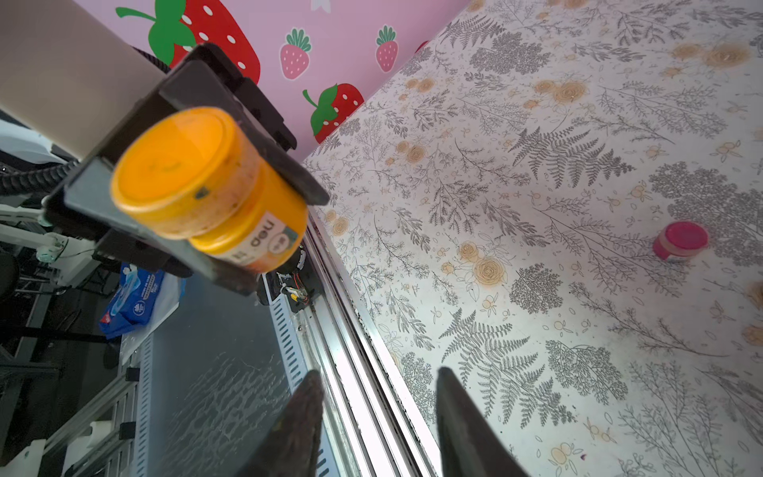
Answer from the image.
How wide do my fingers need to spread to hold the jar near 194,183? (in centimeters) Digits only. 2.8
